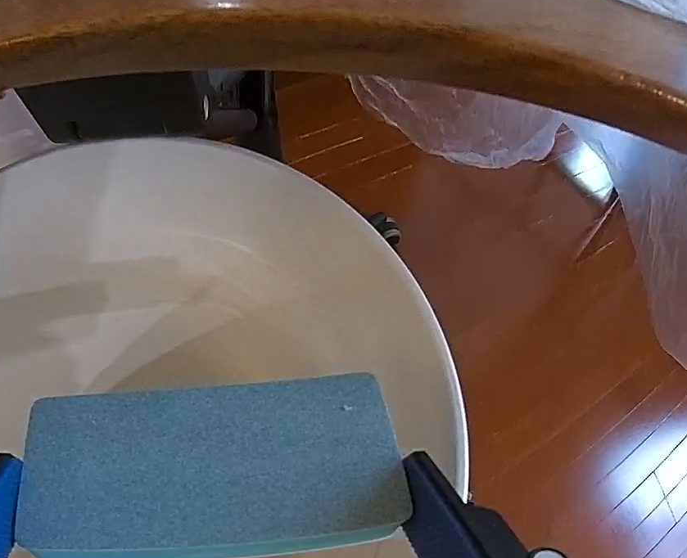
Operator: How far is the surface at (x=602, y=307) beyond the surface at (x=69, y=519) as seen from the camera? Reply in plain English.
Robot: Depth difference is 1023 millimeters.
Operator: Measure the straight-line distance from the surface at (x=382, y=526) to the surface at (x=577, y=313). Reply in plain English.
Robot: Just about 1127 millimeters.
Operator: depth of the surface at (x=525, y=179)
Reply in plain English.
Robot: 1269 millimeters from the camera.
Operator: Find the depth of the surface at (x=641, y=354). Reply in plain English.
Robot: About 1069 millimeters.
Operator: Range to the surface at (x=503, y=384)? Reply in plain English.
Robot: I'd estimate 979 millimeters.
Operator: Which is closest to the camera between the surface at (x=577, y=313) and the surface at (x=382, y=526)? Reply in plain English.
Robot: The surface at (x=382, y=526) is nearer.
